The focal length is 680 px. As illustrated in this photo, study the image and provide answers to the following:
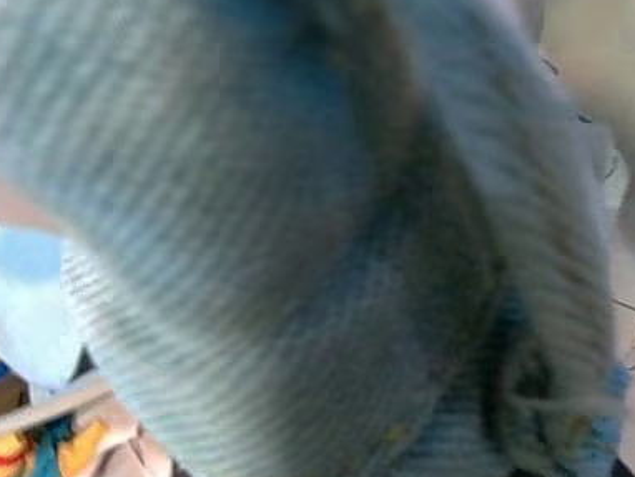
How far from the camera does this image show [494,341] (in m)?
0.060

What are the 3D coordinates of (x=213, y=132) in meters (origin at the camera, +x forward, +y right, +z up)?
(0.055, -0.009, 0.009)

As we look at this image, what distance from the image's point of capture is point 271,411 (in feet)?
0.191

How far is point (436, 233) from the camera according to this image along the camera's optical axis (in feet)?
0.197

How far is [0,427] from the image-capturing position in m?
0.552

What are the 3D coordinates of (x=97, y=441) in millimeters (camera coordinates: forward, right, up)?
(592, -194, -178)

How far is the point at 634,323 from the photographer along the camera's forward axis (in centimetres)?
86.4

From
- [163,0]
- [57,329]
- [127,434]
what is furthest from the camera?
[57,329]

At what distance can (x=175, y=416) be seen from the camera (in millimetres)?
61

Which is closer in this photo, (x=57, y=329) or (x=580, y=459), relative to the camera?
(x=580, y=459)

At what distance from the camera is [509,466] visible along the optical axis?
0.203 feet

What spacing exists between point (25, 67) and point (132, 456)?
0.576 metres

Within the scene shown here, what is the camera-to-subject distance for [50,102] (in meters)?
0.056

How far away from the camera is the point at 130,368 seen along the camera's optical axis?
0.062m

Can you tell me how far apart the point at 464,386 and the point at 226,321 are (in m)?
0.022

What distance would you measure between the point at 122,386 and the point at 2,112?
0.089 ft

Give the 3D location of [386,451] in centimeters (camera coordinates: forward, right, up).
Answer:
(6.0, 0.6, -1.9)

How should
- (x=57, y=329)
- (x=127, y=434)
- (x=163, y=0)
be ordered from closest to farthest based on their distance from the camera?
(x=163, y=0)
(x=127, y=434)
(x=57, y=329)

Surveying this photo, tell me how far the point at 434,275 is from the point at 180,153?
2.4cm

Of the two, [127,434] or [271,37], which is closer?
[271,37]
